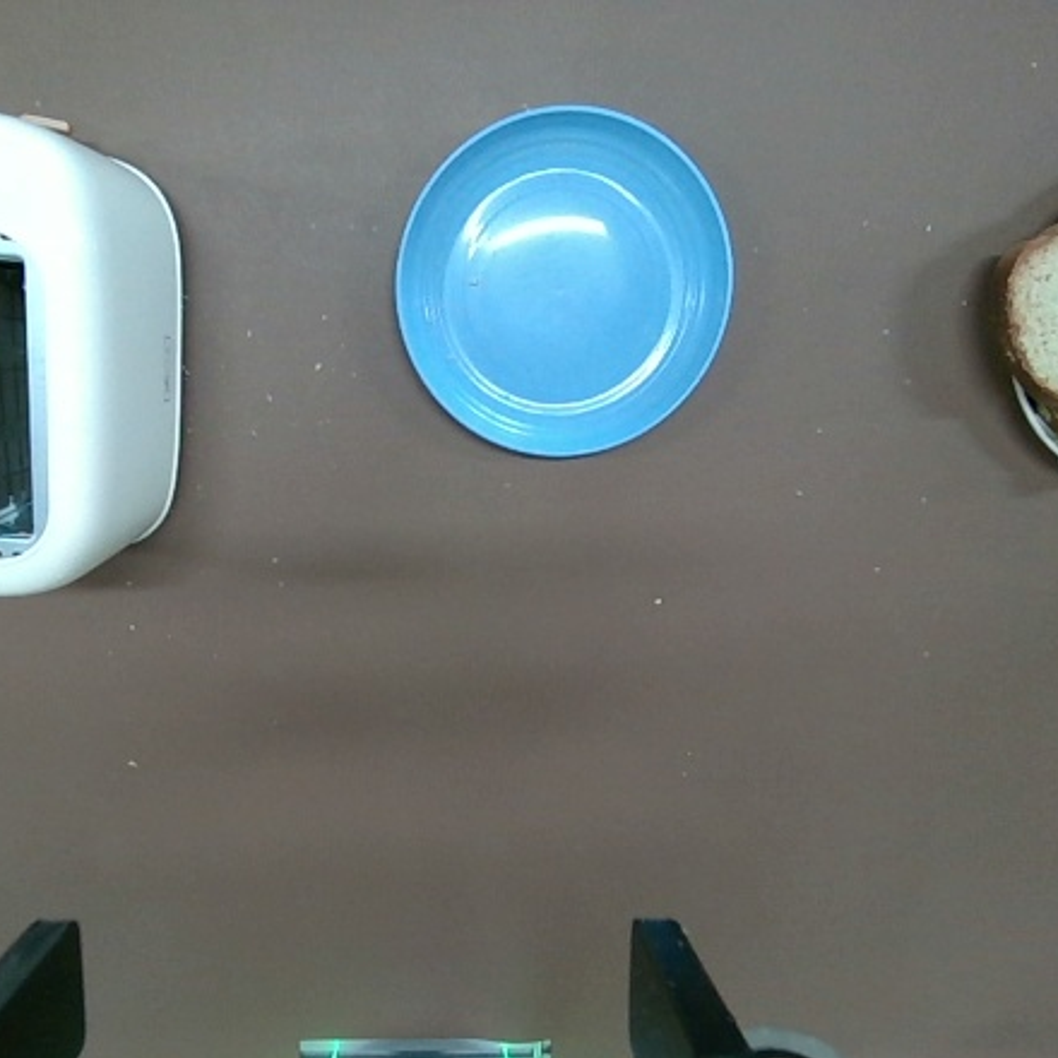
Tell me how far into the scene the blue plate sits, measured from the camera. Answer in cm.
56.2 cm.
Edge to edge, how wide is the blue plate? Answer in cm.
19.7 cm.
